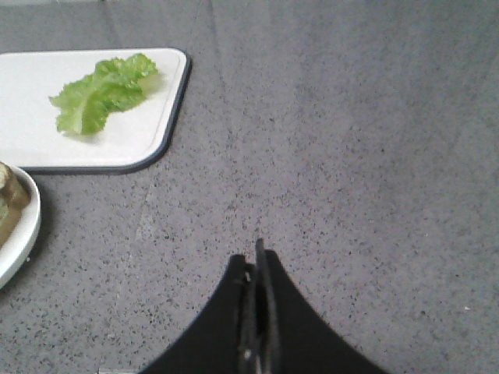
Quick one: fingertip distance to the lettuce?
a. 0.411 meters
b. 0.836 meters
c. 1.193 meters
d. 0.586 meters
a
how far is the plate located at <14, 251> off the gripper centerline, left or right?
a. right: 0.201 meters
b. left: 0.201 meters
b
Need to know: does aligning with the bread require a leftward move of the jaws?
a. No
b. Yes
b
If we only count the gripper's forward direction, how far is the bread from the fingertips?
a. 0.230 meters
b. 0.111 meters
a
What's the z-distance of the plate located at <14, 251> from the camera?
a. 1.055 meters
b. 0.588 meters
c. 1.895 meters
d. 0.328 meters
d
